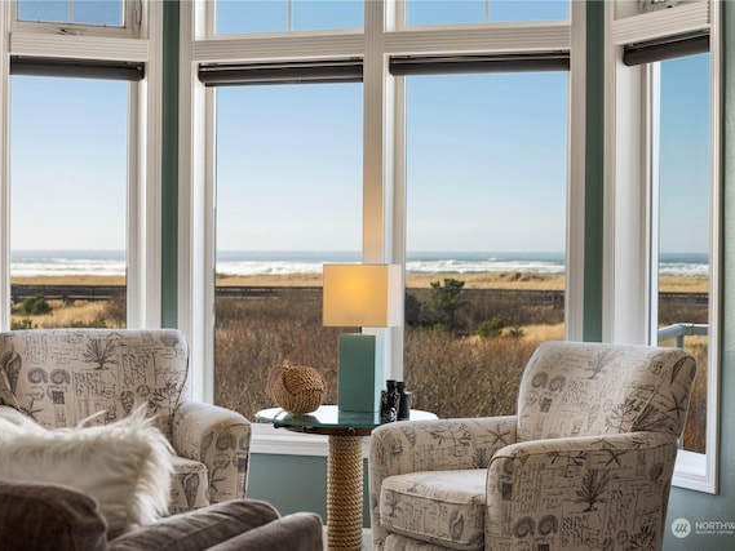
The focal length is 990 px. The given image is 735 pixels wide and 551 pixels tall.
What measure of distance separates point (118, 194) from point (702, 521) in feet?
9.80

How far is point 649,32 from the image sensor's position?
416 cm

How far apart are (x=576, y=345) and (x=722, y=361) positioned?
1.81ft

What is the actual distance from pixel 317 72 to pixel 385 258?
920 mm

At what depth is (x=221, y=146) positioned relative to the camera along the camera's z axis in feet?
15.7

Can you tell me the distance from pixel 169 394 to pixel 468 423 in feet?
4.13

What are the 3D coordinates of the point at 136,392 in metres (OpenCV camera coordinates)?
(-0.95, 0.48, 4.08)

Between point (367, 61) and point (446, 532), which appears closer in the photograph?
point (446, 532)

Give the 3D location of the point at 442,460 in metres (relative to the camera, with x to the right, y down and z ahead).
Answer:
(0.27, 0.68, 3.63)

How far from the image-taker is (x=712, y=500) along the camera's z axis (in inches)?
152

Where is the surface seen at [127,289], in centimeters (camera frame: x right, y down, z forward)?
(-115, 7, 475)

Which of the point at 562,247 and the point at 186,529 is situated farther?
the point at 562,247

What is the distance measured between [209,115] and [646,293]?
219cm

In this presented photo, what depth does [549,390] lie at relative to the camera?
12.4ft

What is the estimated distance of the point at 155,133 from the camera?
4639mm

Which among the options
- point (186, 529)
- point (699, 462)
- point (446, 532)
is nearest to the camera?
point (186, 529)

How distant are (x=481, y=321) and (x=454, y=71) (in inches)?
44.9

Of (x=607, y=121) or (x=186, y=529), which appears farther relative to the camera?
(x=607, y=121)

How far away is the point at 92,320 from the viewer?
4771mm

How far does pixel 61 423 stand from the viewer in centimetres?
399

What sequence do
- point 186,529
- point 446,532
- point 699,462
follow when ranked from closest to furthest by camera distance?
point 186,529 → point 446,532 → point 699,462

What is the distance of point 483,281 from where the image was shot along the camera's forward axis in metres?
4.54

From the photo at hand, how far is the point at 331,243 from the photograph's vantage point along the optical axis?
15.4ft
